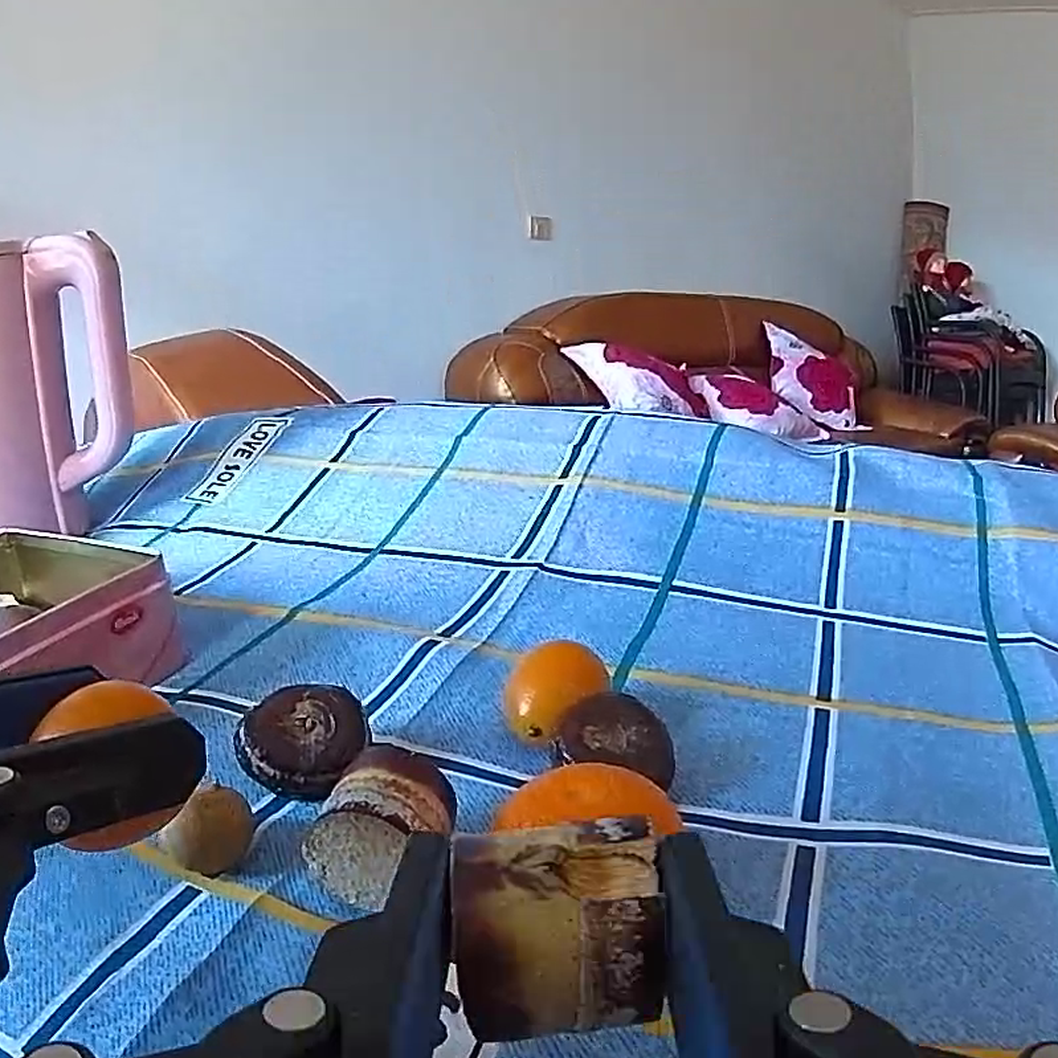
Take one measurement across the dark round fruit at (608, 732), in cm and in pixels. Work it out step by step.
Physical size ≈ 3.4 cm
Endpoints: (561, 720), (673, 749)
Apparent size = √((673 - 561)² + (749 - 720)²) = 116 px
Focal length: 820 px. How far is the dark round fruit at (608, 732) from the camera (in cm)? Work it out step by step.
Depth = focal length · physical size / apparent size = 820 · 3.4 / 116 = 24.0 cm
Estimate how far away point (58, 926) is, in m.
0.177
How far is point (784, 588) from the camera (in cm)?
37.4
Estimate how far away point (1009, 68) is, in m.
2.991
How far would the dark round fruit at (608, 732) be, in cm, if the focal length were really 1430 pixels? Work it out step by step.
Depth = focal length · physical size / apparent size = 1430 · 3.4 / 116 = 41.9 cm
